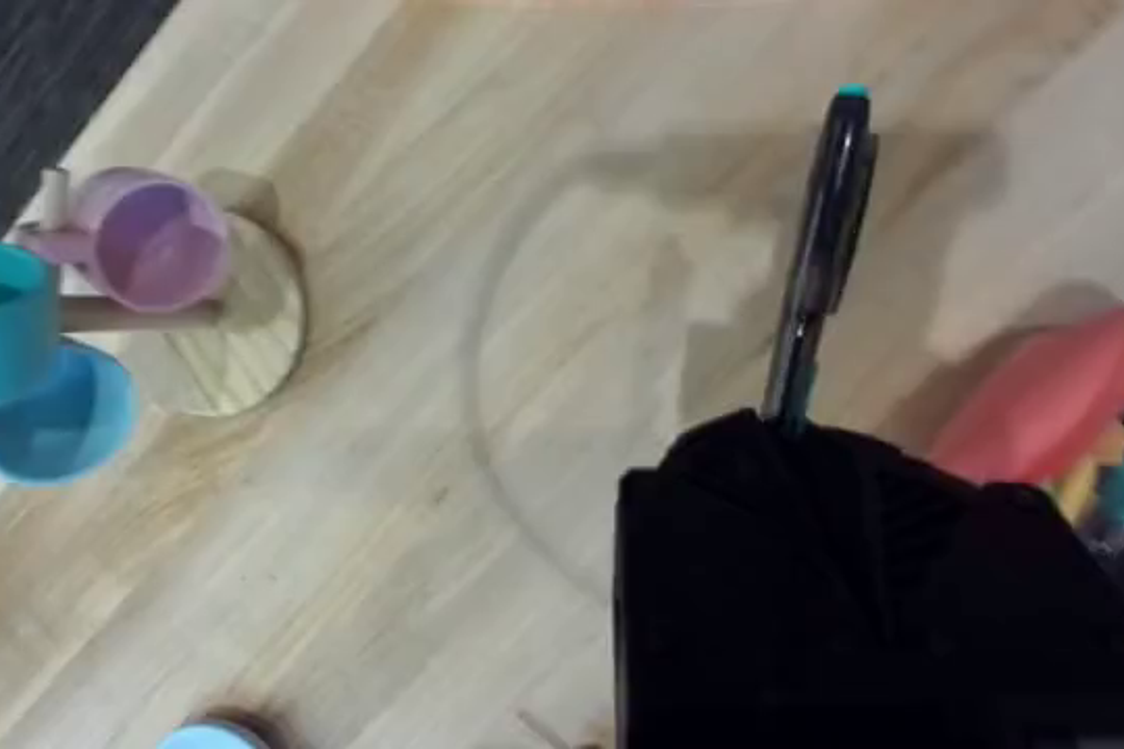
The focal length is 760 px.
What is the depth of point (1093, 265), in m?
0.30
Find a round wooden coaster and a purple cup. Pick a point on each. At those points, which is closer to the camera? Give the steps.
Round wooden coaster: at (211, 371), depth ≈ 37.1 cm
Purple cup: at (144, 242), depth ≈ 32.3 cm
Compare the depths: 32.3 < 37.1
Closer to the camera: purple cup
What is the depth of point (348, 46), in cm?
35.2
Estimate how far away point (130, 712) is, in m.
0.41
